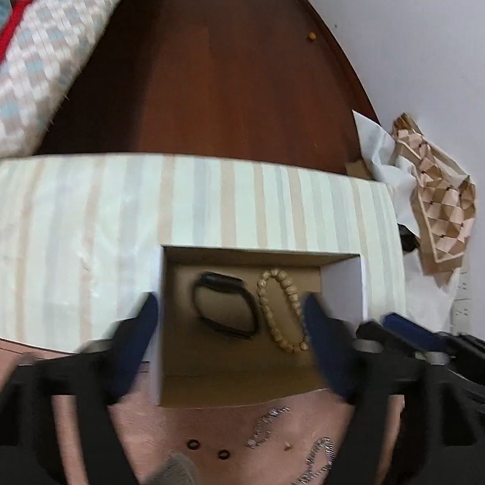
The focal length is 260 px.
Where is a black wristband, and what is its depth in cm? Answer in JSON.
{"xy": [217, 282], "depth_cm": 21.9}
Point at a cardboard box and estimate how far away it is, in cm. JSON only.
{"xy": [199, 367], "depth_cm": 22.2}
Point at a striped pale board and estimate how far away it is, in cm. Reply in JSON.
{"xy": [74, 232], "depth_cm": 22.9}
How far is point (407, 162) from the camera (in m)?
0.666
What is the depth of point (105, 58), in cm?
83.0
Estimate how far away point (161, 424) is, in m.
0.195
